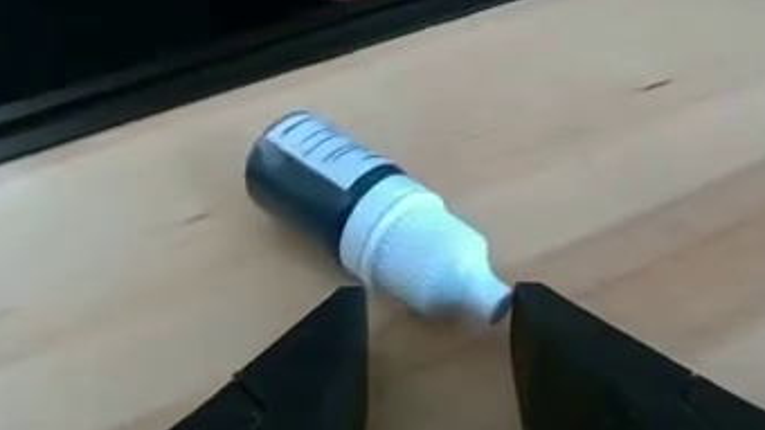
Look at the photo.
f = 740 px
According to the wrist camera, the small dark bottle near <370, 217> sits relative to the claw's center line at 0.017 m up.
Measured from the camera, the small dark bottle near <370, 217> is 0.106 m away.
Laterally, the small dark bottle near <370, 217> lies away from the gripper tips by 0.013 m left.
